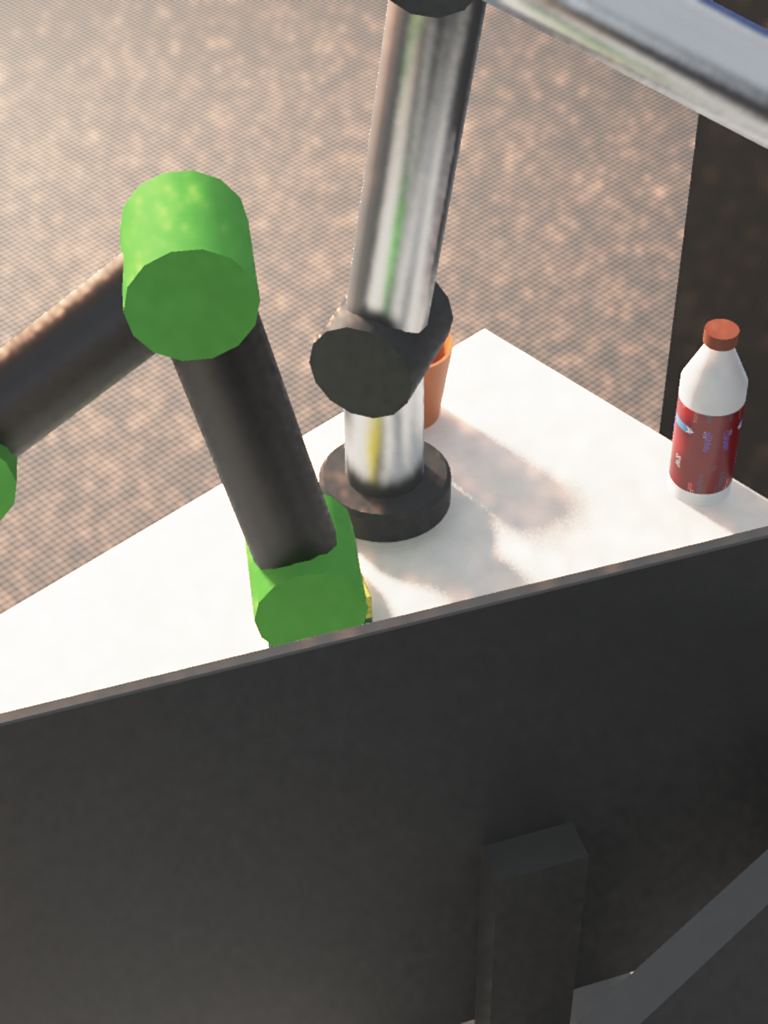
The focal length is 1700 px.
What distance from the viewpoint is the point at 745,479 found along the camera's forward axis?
2121 millimetres

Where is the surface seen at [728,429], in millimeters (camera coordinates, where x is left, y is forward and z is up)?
(-309, 1519, 74)

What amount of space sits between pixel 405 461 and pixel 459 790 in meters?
0.63

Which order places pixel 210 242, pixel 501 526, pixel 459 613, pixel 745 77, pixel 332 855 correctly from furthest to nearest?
pixel 501 526
pixel 745 77
pixel 210 242
pixel 332 855
pixel 459 613

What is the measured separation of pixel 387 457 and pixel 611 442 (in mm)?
259

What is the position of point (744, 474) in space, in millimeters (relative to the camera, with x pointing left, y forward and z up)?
(-450, 2118, 47)

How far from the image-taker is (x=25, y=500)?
2519mm

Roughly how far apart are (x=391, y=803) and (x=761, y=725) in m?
0.22

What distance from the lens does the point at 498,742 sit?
903 mm

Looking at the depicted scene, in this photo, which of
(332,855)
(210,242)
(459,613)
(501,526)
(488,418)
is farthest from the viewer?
(488,418)

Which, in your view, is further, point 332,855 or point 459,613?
point 332,855

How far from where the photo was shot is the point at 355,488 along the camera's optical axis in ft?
5.09

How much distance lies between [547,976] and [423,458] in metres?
0.63

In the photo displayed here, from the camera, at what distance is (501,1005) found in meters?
1.03

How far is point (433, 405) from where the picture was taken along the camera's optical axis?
1.65 meters

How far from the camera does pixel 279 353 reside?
2774 mm

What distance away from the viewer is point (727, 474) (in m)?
1.56

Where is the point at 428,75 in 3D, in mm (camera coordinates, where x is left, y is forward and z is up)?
(-32, 1238, 319)

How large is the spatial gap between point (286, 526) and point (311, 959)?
0.34 meters

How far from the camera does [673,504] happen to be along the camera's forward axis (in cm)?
158.1

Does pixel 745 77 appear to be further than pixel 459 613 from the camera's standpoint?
Yes

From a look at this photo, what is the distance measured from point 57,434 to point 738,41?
1658 mm

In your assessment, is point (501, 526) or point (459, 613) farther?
point (501, 526)
